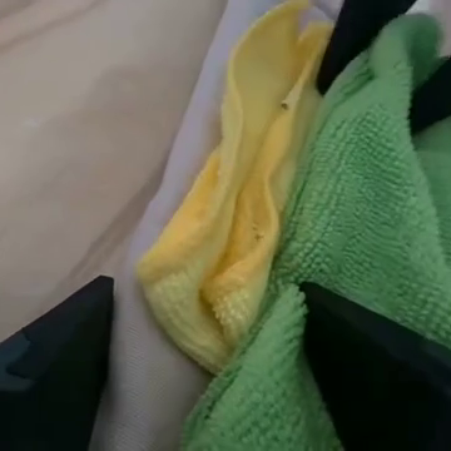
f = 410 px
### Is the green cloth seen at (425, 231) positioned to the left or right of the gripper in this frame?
right

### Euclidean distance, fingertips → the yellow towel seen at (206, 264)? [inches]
0.5 in

